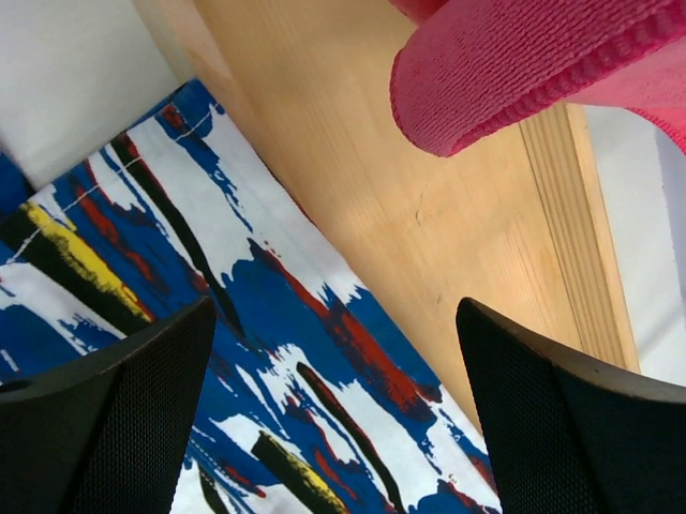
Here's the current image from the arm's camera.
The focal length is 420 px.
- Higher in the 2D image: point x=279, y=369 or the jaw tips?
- The jaw tips.
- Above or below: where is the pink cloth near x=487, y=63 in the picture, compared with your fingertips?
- Above.
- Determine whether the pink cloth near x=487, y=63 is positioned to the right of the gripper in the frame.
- Yes.
